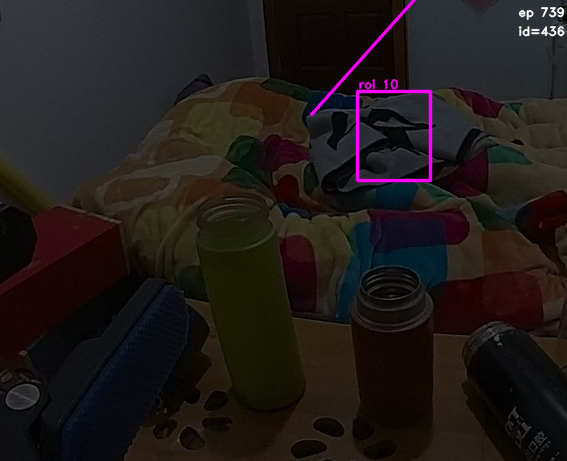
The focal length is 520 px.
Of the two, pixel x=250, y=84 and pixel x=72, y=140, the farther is pixel x=72, y=140.
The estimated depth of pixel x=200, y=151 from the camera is 1100 mm.
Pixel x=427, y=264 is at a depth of 675 mm.
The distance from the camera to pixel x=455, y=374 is 442 mm.
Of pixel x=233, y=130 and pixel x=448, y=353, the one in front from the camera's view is pixel x=448, y=353.
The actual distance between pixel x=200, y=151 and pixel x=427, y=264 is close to 602 mm.
